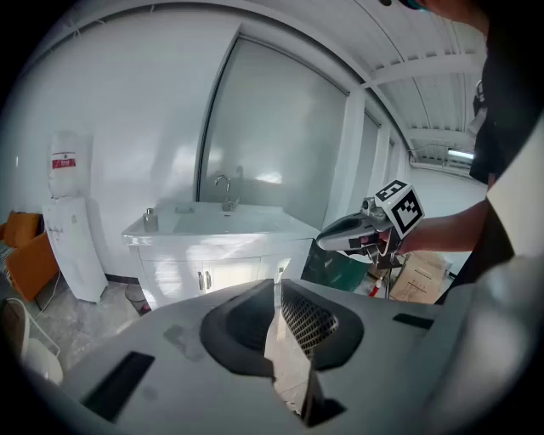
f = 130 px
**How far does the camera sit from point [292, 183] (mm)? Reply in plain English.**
It's about 1311 millimeters away.

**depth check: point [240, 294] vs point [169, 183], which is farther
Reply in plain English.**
Point [169, 183] is the more distant one.

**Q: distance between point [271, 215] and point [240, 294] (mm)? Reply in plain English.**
That's roughly 965 millimeters.

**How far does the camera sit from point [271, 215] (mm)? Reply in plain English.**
Around 1038 millimeters.

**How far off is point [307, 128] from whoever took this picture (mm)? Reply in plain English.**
It's about 1199 millimeters away.

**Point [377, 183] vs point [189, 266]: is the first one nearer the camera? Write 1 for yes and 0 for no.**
0

